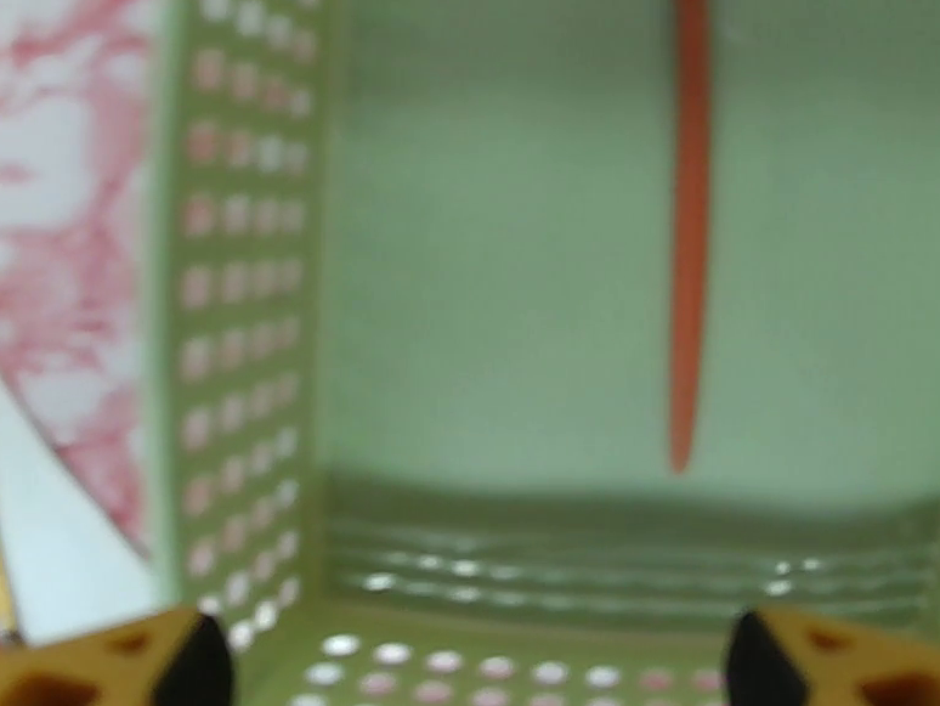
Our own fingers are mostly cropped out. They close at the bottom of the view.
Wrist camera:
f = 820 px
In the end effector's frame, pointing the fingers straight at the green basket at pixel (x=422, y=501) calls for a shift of 1.9 cm to the left and 7.8 cm down.
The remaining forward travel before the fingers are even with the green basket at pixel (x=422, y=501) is 11.1 cm.
